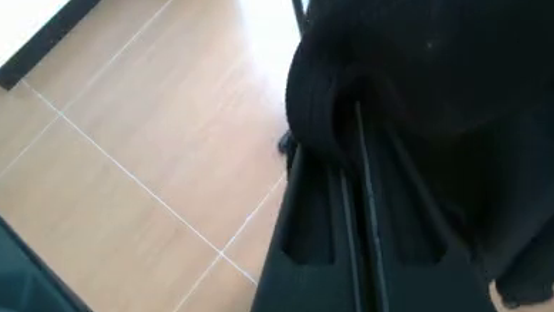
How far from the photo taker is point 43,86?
1862 mm

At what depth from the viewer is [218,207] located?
4.762 feet

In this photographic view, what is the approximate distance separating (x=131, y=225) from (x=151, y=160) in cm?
22.6

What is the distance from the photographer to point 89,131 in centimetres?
171.5

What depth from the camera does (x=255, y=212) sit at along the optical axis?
1411 mm

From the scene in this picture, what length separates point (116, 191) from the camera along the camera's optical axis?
1.581 m

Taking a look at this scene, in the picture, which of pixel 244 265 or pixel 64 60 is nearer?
pixel 244 265

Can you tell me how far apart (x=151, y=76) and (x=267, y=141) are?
55.4 centimetres

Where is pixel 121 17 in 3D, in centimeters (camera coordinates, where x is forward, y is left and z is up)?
(191.1, 62.8, 56.4)

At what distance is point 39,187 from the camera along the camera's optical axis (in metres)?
1.673

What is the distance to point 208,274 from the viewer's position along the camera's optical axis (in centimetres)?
137.4

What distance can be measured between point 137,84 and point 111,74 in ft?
0.433

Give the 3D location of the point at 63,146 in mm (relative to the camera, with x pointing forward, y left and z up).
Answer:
(1718, 765, 37)

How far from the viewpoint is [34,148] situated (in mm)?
1745

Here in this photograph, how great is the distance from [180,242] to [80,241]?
35.3 cm

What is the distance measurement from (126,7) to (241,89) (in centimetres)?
70.1

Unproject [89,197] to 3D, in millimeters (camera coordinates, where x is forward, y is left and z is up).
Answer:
(1600, 626, -138)

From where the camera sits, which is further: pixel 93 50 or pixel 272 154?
pixel 93 50

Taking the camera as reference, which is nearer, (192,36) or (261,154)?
(261,154)

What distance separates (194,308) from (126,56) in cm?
100.5

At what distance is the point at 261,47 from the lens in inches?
65.51
